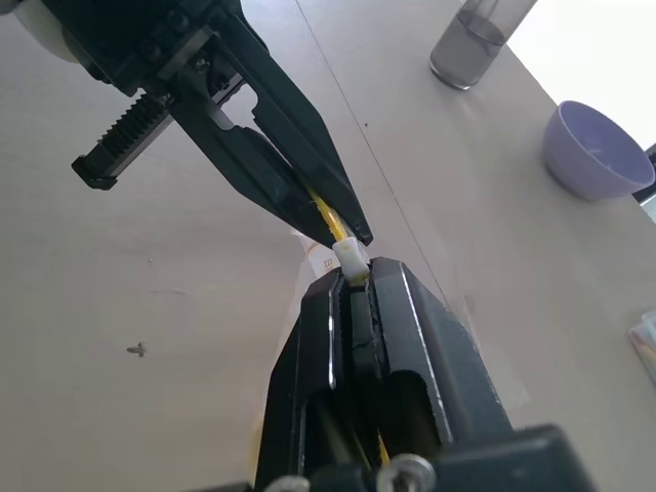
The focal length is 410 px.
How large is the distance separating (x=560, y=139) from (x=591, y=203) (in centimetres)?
11.3

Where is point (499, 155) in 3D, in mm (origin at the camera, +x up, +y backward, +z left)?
(109, -483, -212)

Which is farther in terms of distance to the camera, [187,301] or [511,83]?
[511,83]

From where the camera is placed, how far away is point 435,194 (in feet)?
1.254

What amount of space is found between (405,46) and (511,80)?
7.67 inches

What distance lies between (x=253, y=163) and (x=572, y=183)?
0.478 meters

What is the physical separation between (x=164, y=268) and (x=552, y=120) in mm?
479

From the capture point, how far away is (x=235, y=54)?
0.390 ft

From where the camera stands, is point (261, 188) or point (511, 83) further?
point (511, 83)

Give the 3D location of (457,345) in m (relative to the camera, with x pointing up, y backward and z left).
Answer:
(-0.015, -0.062, -0.021)

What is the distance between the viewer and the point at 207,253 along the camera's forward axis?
0.252m

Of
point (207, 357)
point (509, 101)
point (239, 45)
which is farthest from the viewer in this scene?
point (509, 101)

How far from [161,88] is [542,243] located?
41.3cm

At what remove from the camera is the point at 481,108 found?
527 mm

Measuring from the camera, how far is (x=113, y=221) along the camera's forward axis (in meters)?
0.229

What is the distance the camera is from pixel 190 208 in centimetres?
26.1

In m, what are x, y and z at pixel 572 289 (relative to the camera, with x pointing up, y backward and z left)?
(-0.044, -0.398, -0.248)

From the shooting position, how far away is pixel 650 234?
543 millimetres

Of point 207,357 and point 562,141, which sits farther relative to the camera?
point 562,141

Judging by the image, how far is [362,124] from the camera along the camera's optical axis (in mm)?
386

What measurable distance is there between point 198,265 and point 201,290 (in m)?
0.016

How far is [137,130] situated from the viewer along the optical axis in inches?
5.13

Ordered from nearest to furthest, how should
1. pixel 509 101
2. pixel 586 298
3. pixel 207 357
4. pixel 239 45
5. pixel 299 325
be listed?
pixel 299 325 → pixel 239 45 → pixel 207 357 → pixel 586 298 → pixel 509 101
